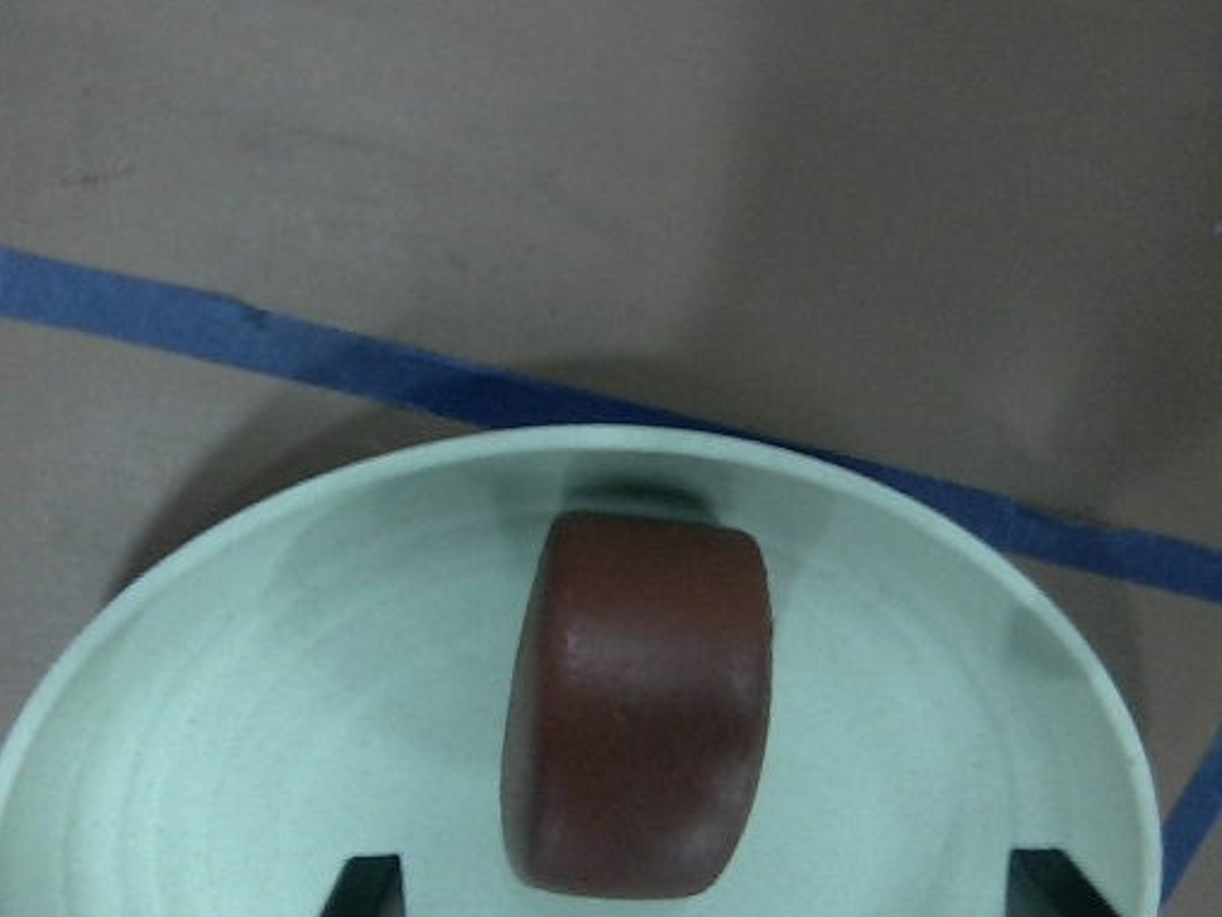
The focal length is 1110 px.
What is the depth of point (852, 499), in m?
0.159
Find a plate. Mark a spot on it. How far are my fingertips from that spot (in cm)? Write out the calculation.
Where the fingertips would meet: at (698, 889), depth ≈ 16.0 cm
Plate: at (277, 713), depth ≈ 19.1 cm
Forward = object depth - fingertip depth = 19.1 - 16.0 = 3.1 cm
Right of the fingertips ≈ -7.0 cm
Down from the fingertips ≈ -1.9 cm
Distance = √(forward² + right² + down²) = √(3.1² + (-7.0)² + (-1.9)²) = 7.9 cm
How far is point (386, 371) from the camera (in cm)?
17.2
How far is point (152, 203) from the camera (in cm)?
16.1
